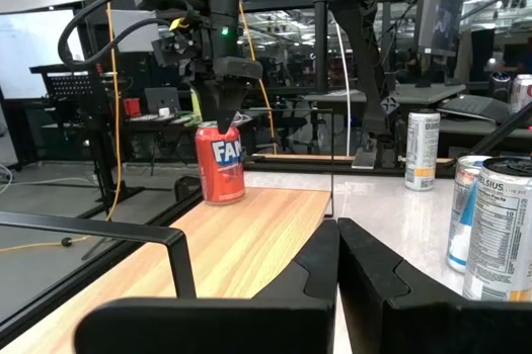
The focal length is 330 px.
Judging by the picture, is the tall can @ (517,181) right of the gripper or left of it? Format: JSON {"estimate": "right"}
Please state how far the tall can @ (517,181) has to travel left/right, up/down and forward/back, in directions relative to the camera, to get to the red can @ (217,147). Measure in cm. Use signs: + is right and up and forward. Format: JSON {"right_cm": -29.1, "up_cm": 4.5, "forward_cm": 21.1}
